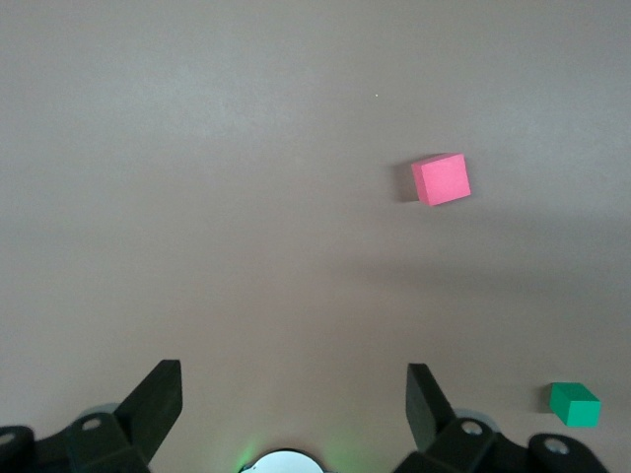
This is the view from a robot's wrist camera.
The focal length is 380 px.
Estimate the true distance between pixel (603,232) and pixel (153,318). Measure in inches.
29.6 inches
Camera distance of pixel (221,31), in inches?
21.4 inches
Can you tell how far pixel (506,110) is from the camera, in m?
0.562 metres
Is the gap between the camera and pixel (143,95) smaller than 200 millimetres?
nope
